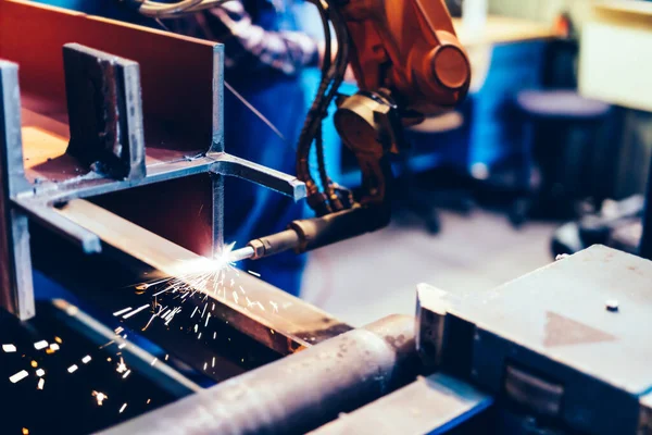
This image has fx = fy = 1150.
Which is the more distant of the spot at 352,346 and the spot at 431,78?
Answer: Farther: the spot at 431,78
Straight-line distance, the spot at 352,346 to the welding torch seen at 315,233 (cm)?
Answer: Estimated: 43 cm.
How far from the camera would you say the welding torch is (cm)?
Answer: Approximately 193 cm.
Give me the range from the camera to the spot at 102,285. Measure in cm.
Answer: The depth is 192 cm.
